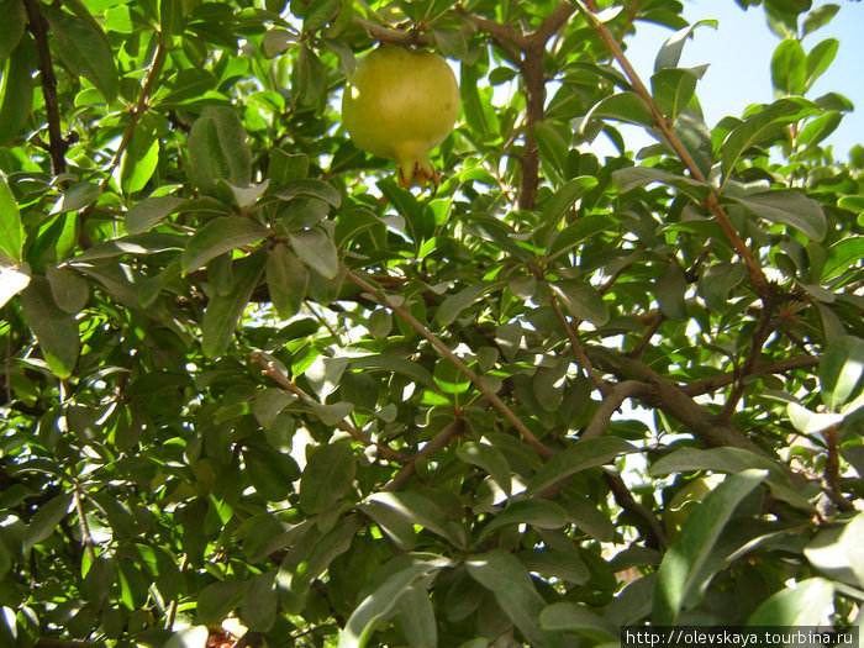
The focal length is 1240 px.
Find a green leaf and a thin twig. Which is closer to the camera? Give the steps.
Green leaf: at (731, 467), depth ≈ 55.2 cm
Thin twig: at (454, 362), depth ≈ 67.9 cm
Depths: 55.2 < 67.9
Closer: green leaf
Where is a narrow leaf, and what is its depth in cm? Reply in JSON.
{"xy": [697, 544], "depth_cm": 49.1}
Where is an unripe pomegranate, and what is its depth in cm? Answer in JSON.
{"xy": [401, 108], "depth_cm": 82.2}
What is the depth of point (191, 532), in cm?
86.3
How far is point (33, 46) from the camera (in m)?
0.766
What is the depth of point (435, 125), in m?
0.843
